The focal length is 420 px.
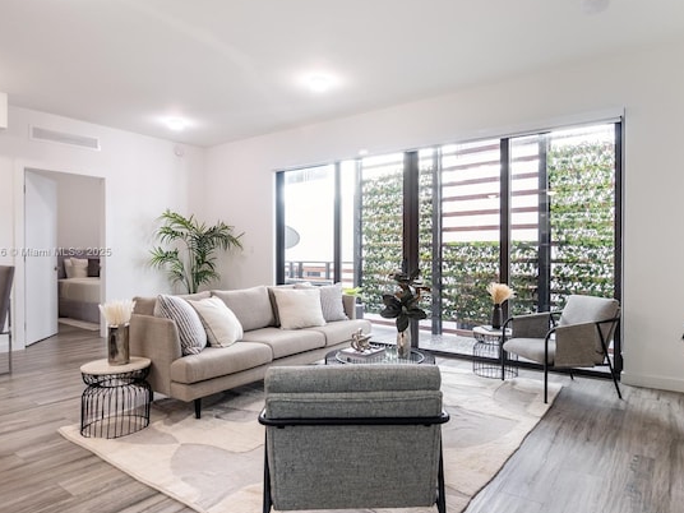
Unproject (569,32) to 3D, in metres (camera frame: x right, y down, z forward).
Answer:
(1.77, -1.74, 3.21)

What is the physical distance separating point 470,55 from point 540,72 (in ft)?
2.84

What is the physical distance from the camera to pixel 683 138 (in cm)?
336

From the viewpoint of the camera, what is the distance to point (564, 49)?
3489mm

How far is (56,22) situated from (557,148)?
14.3 ft

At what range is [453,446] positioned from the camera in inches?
100

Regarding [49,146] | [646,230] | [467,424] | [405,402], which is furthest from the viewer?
[49,146]

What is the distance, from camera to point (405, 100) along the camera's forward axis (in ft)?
15.6

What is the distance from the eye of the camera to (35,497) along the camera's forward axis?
2.10 meters

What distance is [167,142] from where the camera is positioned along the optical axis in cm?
667

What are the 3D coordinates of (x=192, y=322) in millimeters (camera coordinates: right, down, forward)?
(-1110, 487, 3183)

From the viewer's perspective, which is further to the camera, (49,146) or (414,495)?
(49,146)

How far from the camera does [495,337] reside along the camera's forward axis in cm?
402

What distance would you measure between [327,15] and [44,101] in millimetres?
3810

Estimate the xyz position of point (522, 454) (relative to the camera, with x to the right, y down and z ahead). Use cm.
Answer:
(106, 116, 245)

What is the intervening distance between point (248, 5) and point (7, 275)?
3.45 metres

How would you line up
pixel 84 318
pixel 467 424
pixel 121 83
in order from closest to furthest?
1. pixel 467 424
2. pixel 121 83
3. pixel 84 318

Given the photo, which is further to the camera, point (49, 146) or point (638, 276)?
point (49, 146)

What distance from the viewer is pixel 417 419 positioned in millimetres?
1382

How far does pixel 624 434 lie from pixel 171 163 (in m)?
6.60

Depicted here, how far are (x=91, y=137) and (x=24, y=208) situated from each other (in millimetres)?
1235

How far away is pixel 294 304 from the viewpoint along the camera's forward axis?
4214mm
